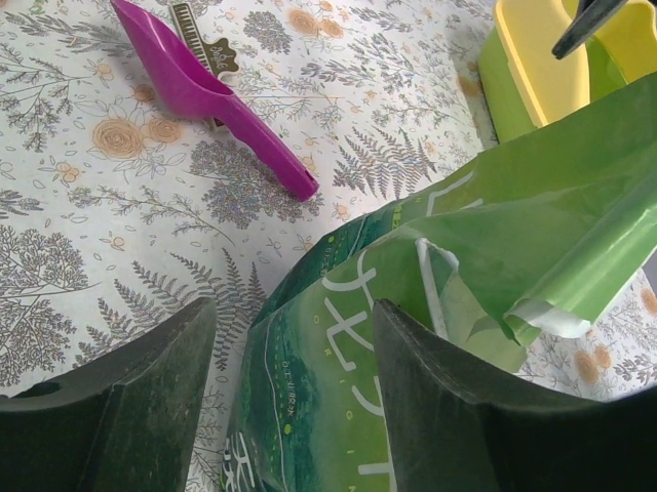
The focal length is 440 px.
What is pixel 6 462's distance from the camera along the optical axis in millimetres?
47

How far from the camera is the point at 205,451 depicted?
29.8 centimetres

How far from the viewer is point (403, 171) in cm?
51.3

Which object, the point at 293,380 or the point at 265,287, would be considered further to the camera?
the point at 265,287

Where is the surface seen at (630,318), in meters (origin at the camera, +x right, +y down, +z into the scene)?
(0.412, 0.099, 0.624)

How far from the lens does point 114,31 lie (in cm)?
39.3

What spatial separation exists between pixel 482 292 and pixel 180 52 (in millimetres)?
367

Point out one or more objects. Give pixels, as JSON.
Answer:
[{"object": "scoop", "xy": [208, 91]}]

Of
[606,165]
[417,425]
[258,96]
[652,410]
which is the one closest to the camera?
[652,410]

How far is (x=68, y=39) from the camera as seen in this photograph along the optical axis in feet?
1.202

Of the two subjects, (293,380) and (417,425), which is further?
(293,380)

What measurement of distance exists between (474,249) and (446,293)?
0.015m

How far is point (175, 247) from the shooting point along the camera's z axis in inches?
13.54

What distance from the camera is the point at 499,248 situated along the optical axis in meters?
0.121

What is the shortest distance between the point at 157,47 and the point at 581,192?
0.339m

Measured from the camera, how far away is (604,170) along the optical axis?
0.120 m

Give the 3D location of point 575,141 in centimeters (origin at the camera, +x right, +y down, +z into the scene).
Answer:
(7.0, -3.0, 12.9)

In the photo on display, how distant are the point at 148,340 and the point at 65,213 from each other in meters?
0.264
